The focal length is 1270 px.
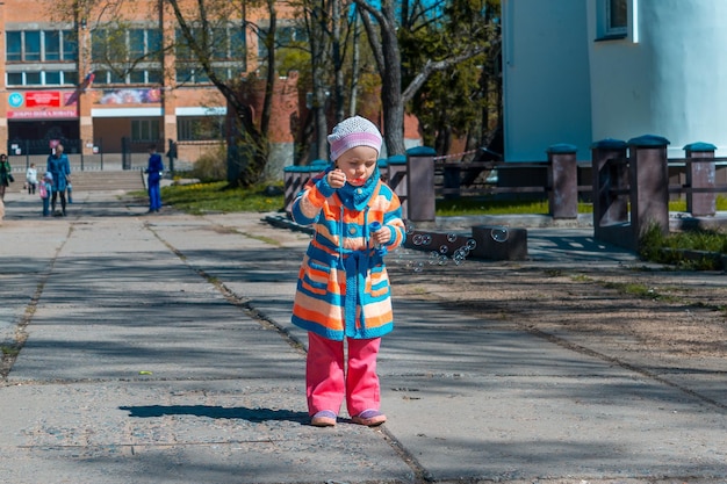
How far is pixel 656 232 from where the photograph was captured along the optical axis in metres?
15.2

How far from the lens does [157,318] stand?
32.4ft

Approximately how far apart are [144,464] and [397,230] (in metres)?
1.57

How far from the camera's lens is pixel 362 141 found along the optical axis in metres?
5.68

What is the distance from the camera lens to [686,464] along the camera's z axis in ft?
16.3

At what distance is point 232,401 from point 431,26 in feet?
113

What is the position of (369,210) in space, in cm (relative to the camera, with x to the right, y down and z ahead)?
(3, -14, 575)

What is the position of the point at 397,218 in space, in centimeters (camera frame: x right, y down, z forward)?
(16, -11, 580)

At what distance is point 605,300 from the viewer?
10797mm

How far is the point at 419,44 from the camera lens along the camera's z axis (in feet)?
128

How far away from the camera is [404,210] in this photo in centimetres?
2200

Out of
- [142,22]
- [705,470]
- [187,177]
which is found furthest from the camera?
[142,22]

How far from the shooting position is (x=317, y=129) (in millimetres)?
37344

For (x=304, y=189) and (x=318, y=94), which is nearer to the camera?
(x=304, y=189)

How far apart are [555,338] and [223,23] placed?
102ft

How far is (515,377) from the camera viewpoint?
6.96m

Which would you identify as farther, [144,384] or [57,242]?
[57,242]

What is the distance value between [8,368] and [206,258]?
9292mm

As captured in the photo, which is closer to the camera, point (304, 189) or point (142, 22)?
point (304, 189)

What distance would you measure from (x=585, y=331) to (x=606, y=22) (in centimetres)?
1564

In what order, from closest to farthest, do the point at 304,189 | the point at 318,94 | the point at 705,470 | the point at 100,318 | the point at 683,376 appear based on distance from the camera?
the point at 705,470 → the point at 304,189 → the point at 683,376 → the point at 100,318 → the point at 318,94

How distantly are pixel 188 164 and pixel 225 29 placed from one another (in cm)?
3820

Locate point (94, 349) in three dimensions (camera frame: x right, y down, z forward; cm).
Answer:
(-172, 69, 809)
